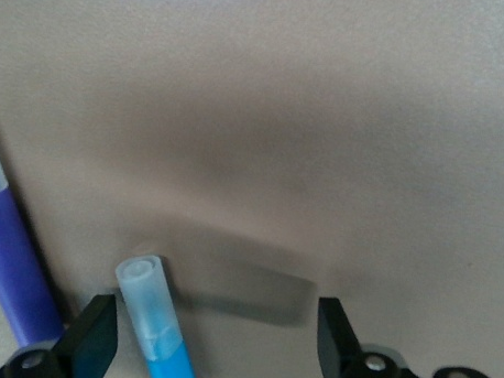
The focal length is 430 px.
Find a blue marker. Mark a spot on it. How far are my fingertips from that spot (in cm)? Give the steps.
Where the fingertips would meet: pixel (221, 314), depth ≈ 16.4 cm
Blue marker: pixel (140, 273), depth ≈ 14.3 cm
Ahead = object depth − fingertip depth = 14.3 − 16.4 = -2.1 cm
Right of the fingertips ≈ -2.6 cm
Down from the fingertips ≈ -2.1 cm
Distance = √(ahead² + right² + down²) = √((-2.1)² + (-2.6)² + (-2.1)²) = 3.9 cm
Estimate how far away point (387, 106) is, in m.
0.130
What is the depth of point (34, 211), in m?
0.139
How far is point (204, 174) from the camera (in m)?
0.137
